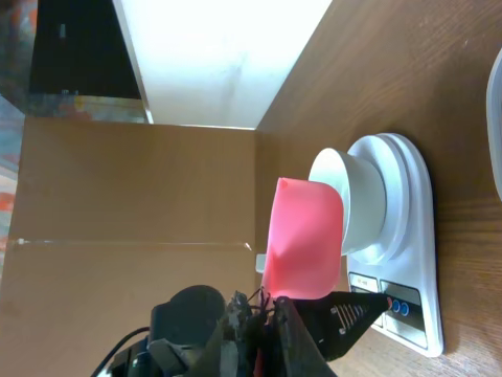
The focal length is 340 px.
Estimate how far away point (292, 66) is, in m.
0.811
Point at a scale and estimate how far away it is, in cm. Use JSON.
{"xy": [392, 266], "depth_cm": 35.0}
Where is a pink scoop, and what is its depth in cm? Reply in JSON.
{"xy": [302, 267], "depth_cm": 10.4}
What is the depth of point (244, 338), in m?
0.068
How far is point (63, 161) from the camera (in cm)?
110.2
